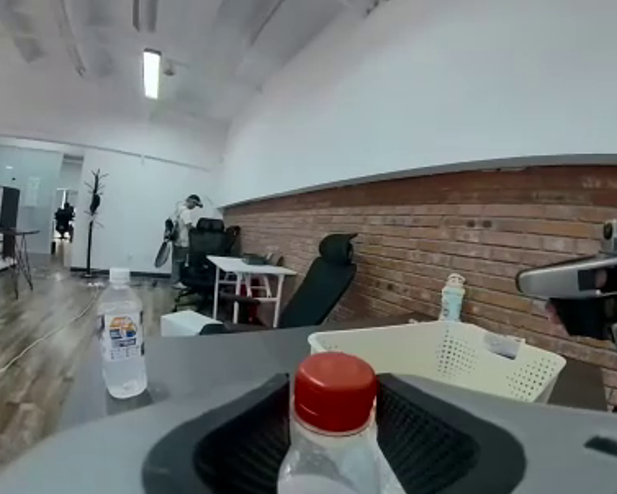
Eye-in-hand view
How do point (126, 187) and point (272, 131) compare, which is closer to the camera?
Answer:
Point (272, 131) is nearer.
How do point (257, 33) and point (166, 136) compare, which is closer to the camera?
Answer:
Point (257, 33) is nearer.
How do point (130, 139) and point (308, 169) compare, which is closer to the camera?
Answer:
Point (308, 169) is nearer.
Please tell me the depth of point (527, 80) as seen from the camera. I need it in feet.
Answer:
The depth is 2.1 ft.
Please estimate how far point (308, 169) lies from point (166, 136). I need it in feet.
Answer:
The distance is about 12.2 ft.
